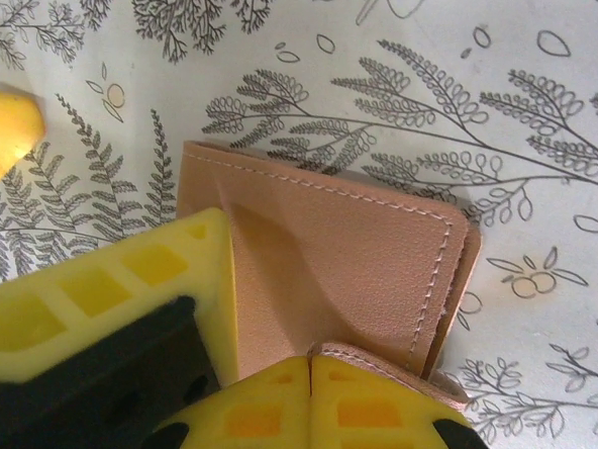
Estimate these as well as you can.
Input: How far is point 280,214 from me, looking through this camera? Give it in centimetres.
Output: 10.3 centimetres.
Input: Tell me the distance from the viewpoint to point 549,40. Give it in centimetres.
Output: 7.6 centimetres.
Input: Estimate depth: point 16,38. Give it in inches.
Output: 5.5 inches.
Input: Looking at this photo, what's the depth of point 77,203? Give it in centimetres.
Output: 14.6 centimetres.
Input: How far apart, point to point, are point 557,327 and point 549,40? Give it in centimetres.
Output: 6.1 centimetres.
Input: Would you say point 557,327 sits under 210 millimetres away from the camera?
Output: Yes.
